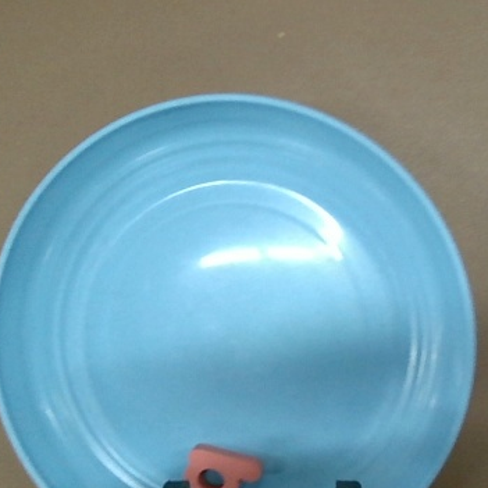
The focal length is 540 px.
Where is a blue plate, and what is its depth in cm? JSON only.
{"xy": [227, 275], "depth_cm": 23.3}
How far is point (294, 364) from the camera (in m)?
0.233
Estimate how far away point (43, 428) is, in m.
0.227
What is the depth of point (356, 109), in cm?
22.9
